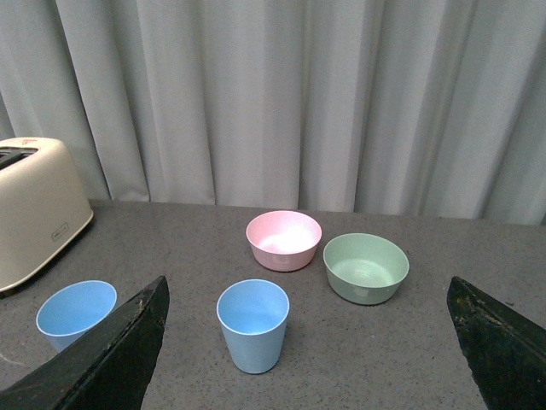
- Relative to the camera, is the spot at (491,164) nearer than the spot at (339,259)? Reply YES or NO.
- NO
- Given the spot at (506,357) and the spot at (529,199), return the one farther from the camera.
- the spot at (529,199)
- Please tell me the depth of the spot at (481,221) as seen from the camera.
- 66.2 cm
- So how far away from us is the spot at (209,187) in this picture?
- 69.8 cm
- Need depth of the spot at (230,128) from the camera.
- 62.9 cm
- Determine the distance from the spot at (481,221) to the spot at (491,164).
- 11.5 cm
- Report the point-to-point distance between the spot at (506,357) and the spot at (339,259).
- 46.5 cm
